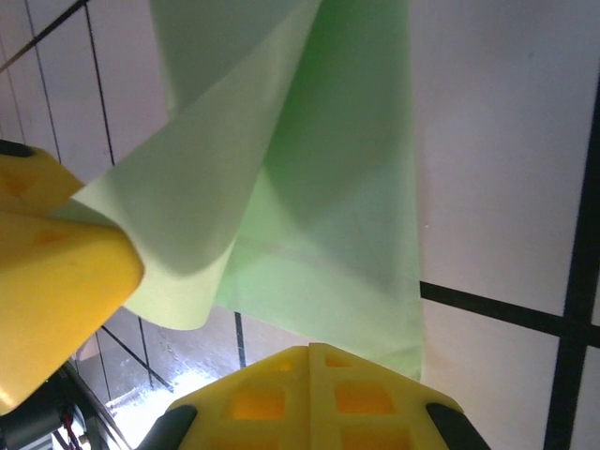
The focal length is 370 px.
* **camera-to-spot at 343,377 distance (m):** 0.073
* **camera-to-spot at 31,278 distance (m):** 0.066
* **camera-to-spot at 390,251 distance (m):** 0.086
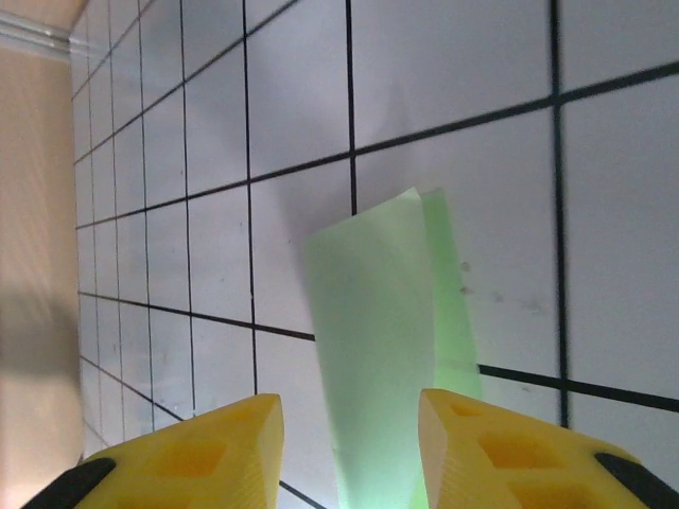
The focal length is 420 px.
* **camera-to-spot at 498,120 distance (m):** 0.161
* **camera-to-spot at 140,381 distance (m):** 0.460
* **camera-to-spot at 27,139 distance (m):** 0.670
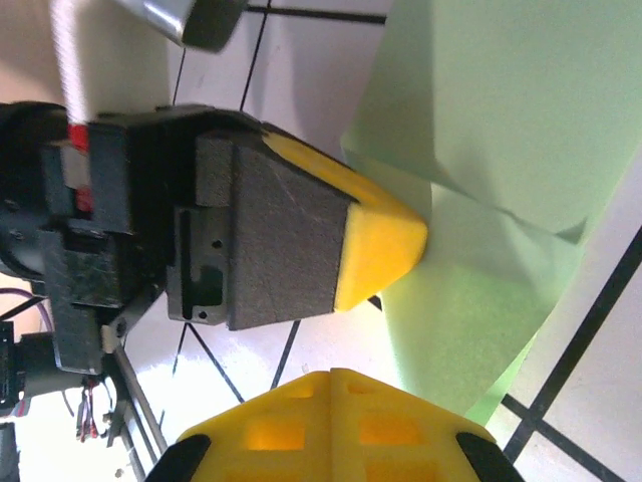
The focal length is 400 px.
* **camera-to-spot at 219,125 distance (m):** 0.123
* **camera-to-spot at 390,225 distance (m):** 0.119
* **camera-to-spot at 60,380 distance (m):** 0.383
